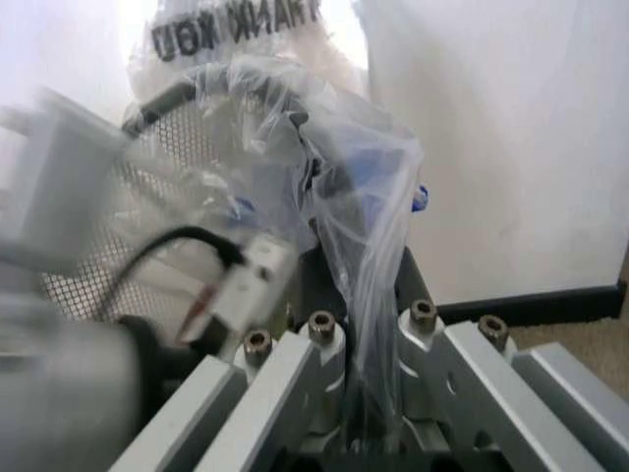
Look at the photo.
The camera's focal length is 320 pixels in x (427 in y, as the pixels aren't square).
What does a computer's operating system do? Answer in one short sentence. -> It manages the computer's hardware and lets other programs run.
For the spot at pixel (603, 129) and the garbage bag located at (369, 206), which is farther from the camera? -> the spot at pixel (603, 129)
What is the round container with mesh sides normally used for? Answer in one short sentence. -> It is normally used for holding trash.
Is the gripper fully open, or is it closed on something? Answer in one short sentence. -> The gripper is closed on some clear plastic.
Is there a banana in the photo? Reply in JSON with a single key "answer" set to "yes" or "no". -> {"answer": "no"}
